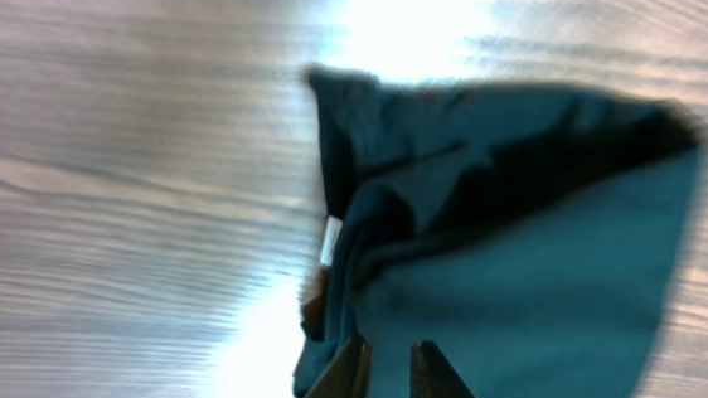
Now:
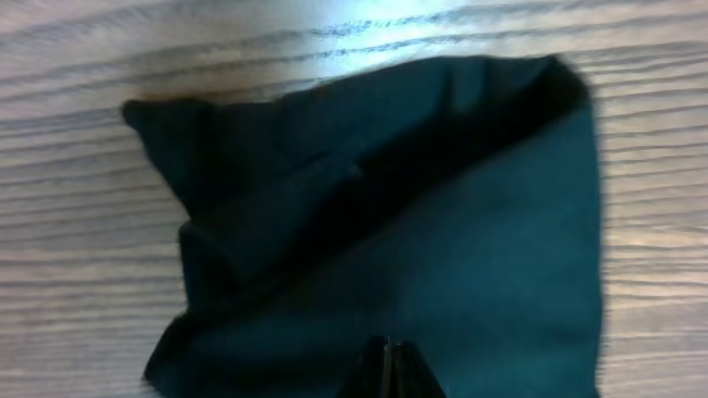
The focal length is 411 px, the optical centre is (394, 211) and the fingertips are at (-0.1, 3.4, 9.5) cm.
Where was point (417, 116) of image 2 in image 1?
[541, 128]
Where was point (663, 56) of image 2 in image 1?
out of view
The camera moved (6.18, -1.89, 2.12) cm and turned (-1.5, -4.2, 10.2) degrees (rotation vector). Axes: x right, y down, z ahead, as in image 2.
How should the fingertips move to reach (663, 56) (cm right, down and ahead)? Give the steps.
Same point in image 1: out of view, so can't triangulate
Depth: about 19.5 cm
Right of the camera: about 12.9 cm
Down from the camera: about -7.5 cm
Offset = (right, down, depth) - fingertips = (12.9, -7.5, 19.5) - (-0.1, 3.4, 9.5) = (13.0, -10.9, 10.0) cm
Would the fingertips close on that exact spot? no
